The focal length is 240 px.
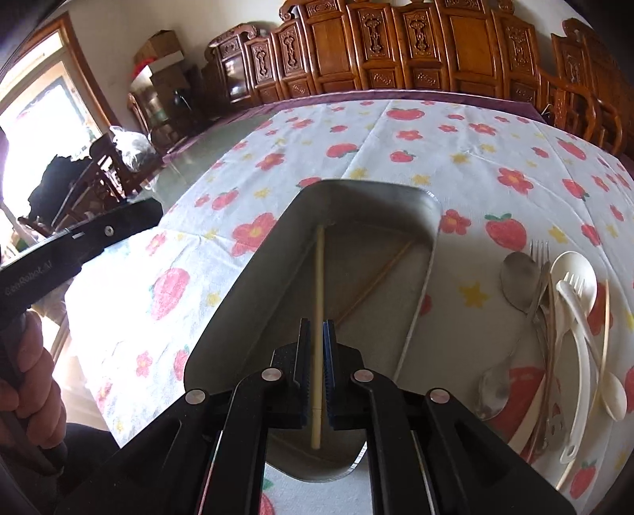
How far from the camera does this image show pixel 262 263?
0.607 feet

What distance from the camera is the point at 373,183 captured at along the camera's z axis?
195mm

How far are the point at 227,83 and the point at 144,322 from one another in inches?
68.51

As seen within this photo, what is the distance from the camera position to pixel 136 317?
10.30 inches

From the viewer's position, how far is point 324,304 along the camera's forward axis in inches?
7.88

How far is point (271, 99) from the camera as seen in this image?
4.044ft

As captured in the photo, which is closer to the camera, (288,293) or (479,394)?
(479,394)

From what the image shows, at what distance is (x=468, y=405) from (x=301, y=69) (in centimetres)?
150.8

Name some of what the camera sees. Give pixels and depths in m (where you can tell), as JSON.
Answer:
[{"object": "pale chopstick", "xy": [318, 301], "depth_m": 0.199}, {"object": "flowered tablecloth", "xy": [455, 146], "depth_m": 0.291}, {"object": "metal tray", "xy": [430, 253]}]

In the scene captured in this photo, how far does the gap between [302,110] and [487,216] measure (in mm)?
562

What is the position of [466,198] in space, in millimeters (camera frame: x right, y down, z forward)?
(167, -77, 226)

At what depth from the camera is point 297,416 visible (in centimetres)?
6.6

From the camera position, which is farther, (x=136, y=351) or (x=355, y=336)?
(x=136, y=351)

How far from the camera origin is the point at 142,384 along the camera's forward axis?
195mm

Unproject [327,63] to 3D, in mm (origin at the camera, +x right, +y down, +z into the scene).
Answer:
(61, -1065, 948)

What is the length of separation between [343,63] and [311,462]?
1.414 meters

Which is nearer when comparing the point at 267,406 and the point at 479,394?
the point at 267,406

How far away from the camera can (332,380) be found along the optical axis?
0.079 m
